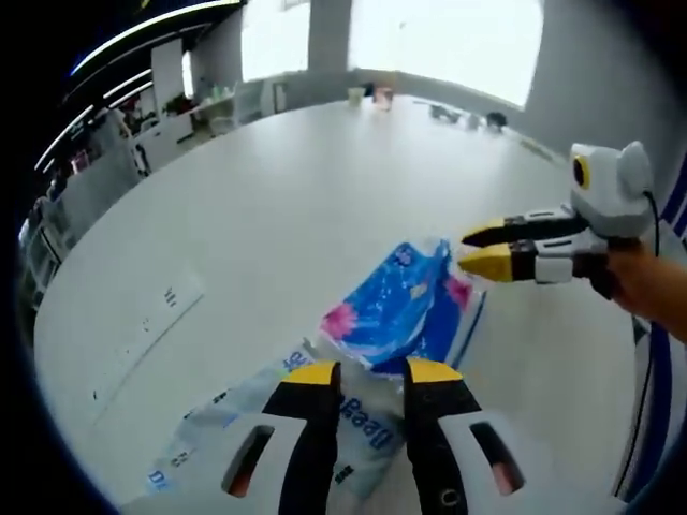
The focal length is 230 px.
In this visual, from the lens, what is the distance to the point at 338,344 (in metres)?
0.158

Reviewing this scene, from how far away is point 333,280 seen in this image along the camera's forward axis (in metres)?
0.219

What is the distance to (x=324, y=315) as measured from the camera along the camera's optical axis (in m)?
0.181

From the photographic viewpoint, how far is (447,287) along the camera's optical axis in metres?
0.208

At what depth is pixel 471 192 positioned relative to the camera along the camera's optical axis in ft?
1.164

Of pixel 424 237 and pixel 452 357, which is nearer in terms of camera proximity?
pixel 452 357

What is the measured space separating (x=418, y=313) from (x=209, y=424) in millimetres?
184

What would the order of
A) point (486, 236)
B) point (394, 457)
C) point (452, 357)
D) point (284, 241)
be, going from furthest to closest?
1. point (284, 241)
2. point (486, 236)
3. point (452, 357)
4. point (394, 457)

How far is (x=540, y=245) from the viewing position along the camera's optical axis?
0.455 ft

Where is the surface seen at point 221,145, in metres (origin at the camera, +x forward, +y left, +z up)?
(0.495, 0.410, 0.343)

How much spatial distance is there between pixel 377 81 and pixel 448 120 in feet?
4.958

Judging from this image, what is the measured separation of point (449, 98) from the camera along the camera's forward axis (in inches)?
57.39

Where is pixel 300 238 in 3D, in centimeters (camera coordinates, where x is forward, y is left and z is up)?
(25.4, 7.4, 3.0)

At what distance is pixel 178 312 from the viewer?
6.96 inches

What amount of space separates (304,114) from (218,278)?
748 mm

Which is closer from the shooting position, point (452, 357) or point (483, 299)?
point (452, 357)

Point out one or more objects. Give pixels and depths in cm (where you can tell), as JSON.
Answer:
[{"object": "flat panel", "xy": [145, 327]}, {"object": "white round table", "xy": [290, 204], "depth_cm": 29.7}]

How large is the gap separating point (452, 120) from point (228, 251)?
0.973 meters
